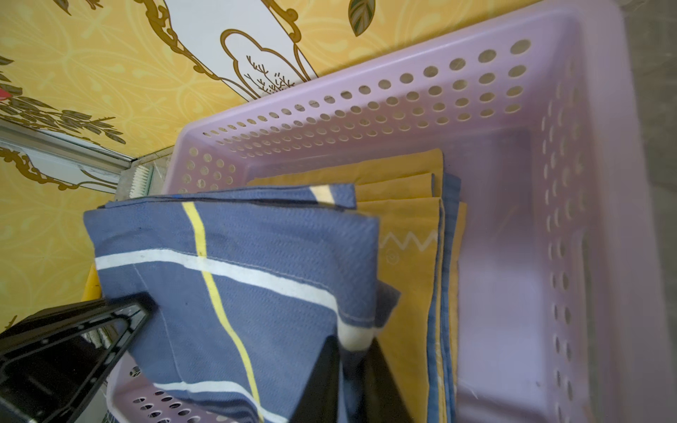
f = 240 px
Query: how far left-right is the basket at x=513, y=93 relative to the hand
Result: 4.1 in right to line up with the basket at x=513, y=93.
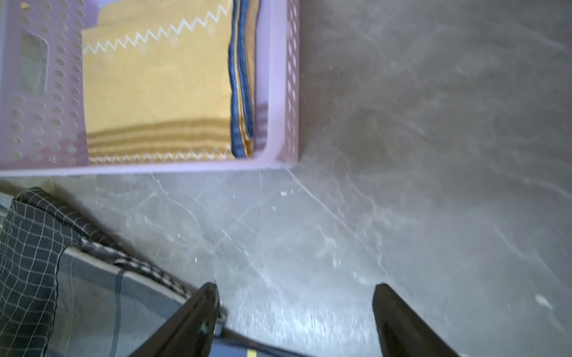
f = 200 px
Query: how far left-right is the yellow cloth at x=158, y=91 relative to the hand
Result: 6.2 in left to line up with the yellow cloth at x=158, y=91.
